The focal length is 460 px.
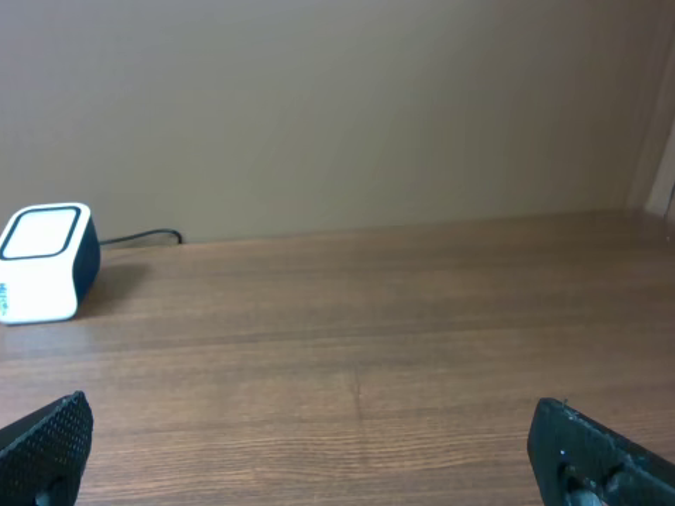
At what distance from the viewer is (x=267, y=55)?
0.534m

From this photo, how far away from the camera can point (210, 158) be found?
57.7 centimetres

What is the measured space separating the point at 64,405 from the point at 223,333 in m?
0.356

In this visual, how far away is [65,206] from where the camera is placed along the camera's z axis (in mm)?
500

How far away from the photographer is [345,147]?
59.8cm

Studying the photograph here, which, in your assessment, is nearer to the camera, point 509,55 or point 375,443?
point 375,443

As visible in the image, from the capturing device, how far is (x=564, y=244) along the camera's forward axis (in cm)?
59.1

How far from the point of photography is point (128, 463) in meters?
0.299

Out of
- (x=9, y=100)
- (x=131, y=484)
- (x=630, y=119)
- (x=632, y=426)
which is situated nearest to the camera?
(x=131, y=484)

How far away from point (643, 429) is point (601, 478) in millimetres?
315

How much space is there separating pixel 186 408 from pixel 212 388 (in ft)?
0.085

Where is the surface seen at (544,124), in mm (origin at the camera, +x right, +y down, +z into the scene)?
(276, -172, 626)

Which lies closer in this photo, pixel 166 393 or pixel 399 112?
pixel 166 393

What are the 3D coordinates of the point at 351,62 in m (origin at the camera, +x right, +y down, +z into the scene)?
(0.016, -0.230, 0.553)

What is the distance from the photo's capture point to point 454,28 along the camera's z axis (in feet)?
1.819

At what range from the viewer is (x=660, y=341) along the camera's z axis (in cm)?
41.4

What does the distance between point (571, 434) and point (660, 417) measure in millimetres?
326

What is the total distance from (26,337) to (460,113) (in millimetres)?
561

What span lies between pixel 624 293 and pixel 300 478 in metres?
0.388

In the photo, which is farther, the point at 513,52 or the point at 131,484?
the point at 513,52

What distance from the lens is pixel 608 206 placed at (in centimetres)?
69.6

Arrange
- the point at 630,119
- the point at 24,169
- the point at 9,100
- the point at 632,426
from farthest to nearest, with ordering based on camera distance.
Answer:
the point at 630,119
the point at 24,169
the point at 9,100
the point at 632,426

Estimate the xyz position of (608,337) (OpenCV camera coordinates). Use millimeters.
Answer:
(241, 75, 420)
